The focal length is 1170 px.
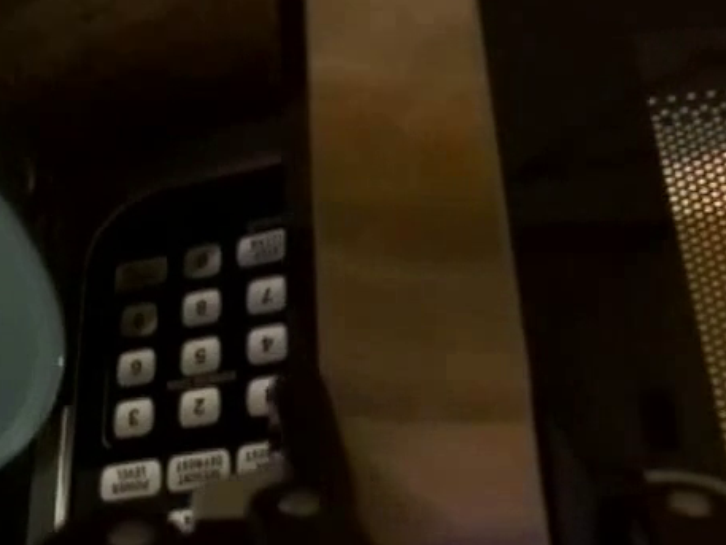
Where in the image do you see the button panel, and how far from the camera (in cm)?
(197,358), 30.4 cm

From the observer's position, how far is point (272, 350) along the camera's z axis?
0.298 metres

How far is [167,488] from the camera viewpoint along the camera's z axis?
28.7cm

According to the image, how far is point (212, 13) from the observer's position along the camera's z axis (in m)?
0.352

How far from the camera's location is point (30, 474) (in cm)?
31.8

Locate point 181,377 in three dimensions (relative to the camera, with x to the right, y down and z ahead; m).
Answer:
(-0.048, 0.028, 0.302)

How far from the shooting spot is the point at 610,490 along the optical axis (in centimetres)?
14.1

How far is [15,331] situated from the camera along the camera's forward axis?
276 mm

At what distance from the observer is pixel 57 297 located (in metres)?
0.241

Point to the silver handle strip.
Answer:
[417, 231]

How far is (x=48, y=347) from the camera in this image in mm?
257
